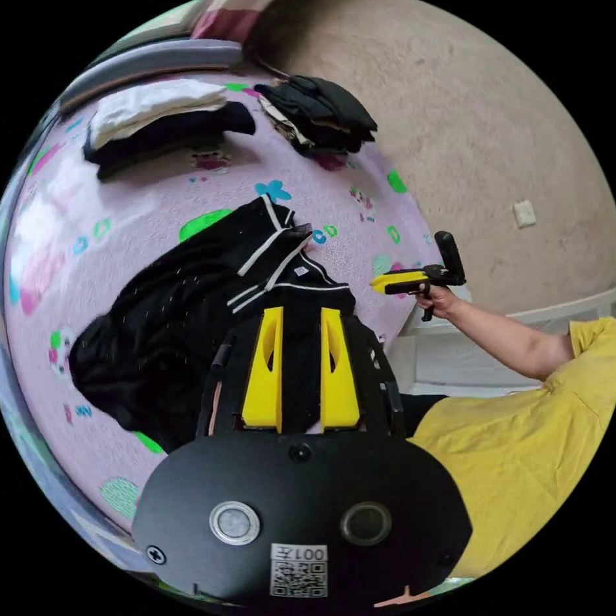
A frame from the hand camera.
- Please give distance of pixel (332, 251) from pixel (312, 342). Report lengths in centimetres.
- 25.2 centimetres
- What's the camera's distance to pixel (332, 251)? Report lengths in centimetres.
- The depth is 48.9 centimetres.
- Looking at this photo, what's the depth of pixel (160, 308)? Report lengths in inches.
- Looks like 10.5 inches.
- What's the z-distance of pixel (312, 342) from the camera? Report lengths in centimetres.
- Depth: 40.7 centimetres.
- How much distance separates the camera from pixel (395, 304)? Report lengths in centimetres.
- Maybe 60.5 centimetres.
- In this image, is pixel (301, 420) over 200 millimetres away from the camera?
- Yes
